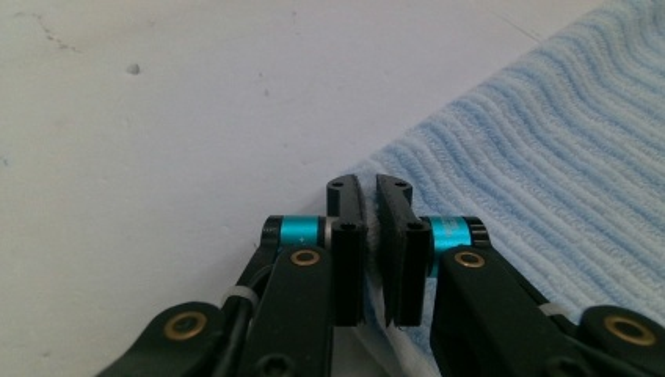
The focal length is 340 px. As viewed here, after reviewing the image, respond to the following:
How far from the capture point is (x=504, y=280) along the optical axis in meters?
0.06

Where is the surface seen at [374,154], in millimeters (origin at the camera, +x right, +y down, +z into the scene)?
(15, -12, 121)

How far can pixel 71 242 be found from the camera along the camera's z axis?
10.5 cm

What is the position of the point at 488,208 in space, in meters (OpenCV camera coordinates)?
(0.048, 0.006, 0.106)

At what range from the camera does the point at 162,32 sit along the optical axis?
163 millimetres

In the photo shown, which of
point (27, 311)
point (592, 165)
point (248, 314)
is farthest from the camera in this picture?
point (592, 165)

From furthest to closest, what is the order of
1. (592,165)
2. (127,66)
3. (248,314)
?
(127,66)
(592,165)
(248,314)

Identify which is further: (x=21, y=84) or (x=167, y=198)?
(x=21, y=84)

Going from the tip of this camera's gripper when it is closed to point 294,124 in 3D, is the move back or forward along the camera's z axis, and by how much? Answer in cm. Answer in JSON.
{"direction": "forward", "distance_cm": 2.6}

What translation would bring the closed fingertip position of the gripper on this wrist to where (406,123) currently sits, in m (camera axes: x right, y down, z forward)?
(0.022, -0.035, 0.032)

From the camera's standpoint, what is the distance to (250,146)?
0.430 ft

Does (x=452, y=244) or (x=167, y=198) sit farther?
(x=167, y=198)

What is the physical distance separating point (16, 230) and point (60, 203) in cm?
1.3

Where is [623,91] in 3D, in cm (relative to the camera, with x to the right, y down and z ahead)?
(13.1, -4.3, 15.2)

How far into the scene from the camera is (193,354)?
51 millimetres

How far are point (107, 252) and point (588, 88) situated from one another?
0.647 feet

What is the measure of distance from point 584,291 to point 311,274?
0.08 m

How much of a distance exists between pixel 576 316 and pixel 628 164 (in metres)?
0.07

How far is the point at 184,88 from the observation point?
14.4cm

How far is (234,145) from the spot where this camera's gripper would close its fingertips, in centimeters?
5.6

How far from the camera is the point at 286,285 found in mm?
62

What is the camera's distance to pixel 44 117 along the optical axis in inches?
5.10

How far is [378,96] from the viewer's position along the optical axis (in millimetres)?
154

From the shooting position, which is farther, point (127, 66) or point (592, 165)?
point (127, 66)

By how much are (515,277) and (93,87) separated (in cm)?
16.5

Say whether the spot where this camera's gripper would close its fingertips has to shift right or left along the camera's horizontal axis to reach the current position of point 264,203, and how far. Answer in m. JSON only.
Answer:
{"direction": "left", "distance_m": 0.033}

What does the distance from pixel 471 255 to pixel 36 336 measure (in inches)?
4.43
